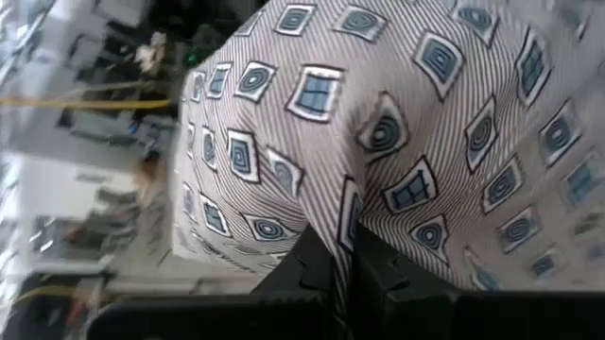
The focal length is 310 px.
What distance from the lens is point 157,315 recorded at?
35mm

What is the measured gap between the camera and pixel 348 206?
0.264 feet

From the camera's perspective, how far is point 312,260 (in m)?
0.072

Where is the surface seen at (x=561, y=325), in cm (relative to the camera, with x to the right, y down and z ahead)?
(3.0, 1.8, 3.6)

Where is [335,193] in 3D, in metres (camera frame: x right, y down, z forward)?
(0.008, 0.005, 0.080)

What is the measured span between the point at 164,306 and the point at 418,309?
0.036 meters

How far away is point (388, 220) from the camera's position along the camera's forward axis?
0.327ft

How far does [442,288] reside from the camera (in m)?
0.059

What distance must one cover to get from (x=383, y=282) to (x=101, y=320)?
48 mm

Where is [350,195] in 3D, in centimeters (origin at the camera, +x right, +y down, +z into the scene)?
(1.2, 0.6, 8.0)

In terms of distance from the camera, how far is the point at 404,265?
0.068 m

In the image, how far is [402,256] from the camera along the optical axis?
0.240ft

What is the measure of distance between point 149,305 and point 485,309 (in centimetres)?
3.9

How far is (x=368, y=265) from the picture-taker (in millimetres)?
70

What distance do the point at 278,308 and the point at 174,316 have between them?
0.039ft

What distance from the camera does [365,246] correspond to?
3.13 inches
